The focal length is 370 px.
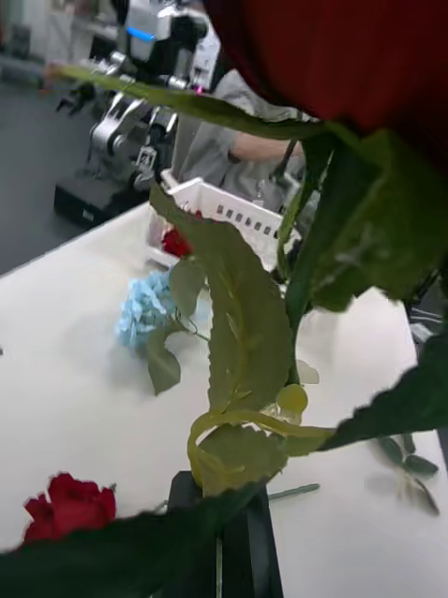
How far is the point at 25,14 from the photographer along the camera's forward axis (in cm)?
548.4

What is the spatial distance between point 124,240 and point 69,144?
3207 millimetres

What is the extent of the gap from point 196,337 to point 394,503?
348 millimetres

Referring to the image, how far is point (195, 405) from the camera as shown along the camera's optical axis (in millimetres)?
478

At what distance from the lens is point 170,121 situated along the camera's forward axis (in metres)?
1.947

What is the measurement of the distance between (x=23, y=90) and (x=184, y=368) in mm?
5349

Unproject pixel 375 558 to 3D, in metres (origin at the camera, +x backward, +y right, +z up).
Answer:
(-0.388, 0.165, -0.278)

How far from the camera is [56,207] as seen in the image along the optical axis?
2.273 meters

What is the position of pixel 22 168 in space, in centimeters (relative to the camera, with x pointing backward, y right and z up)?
(-269.5, -147.8, 97.2)

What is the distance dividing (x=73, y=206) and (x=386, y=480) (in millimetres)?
2215

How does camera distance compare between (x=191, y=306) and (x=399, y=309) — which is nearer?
(x=191, y=306)

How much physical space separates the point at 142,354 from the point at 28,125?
151.88 inches

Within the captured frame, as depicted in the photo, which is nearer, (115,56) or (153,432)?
(153,432)

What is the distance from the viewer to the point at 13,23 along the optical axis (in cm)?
540.0

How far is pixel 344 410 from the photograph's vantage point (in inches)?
21.99

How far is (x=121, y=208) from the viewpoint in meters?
2.205

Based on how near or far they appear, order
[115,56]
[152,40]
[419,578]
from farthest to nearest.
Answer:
[115,56]
[152,40]
[419,578]

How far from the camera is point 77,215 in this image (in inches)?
87.49

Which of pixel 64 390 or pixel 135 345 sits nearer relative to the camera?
pixel 64 390

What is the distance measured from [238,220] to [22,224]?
173.5cm

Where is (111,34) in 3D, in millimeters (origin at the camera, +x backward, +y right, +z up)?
(-5424, -1654, 3978)

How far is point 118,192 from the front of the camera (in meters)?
2.395

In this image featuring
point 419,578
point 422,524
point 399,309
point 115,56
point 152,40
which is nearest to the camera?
point 419,578
